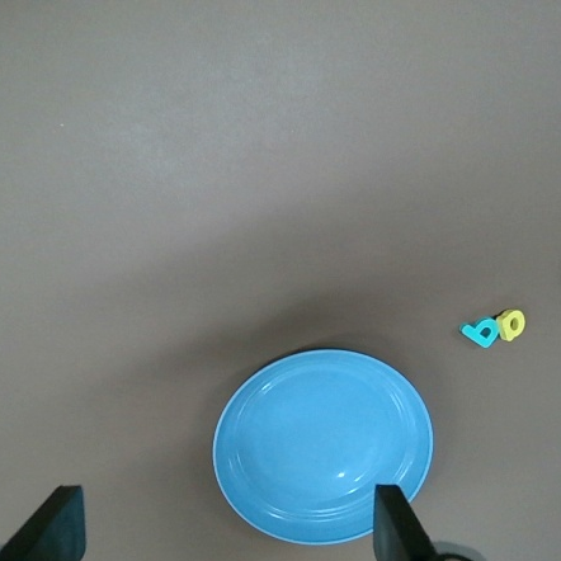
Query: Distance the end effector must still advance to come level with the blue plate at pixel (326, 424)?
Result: Along where the gripper points, the separation between its tips and the blue plate is 284 mm.
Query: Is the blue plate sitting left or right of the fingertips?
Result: From the hand's current position, the blue plate is to the right.
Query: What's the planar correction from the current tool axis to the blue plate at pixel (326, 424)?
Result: To center the blue plate at pixel (326, 424) on the tool axis, the gripper moves 70 mm to the right and 68 mm down.
